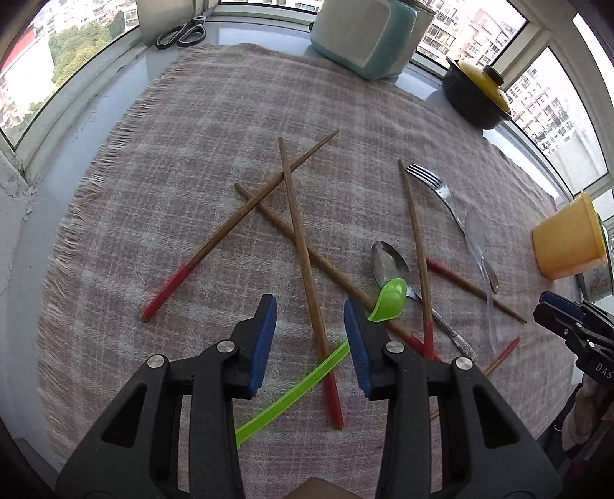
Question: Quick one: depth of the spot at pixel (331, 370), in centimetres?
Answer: around 13.8 centimetres

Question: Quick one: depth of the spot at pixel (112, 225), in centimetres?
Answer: around 13.4 centimetres

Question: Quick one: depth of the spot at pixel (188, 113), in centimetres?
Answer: around 18.4 centimetres

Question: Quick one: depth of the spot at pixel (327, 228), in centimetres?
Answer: around 17.6 centimetres

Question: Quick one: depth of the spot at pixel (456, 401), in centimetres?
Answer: around 5.0 centimetres

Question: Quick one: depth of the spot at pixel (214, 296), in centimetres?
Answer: around 14.0 centimetres

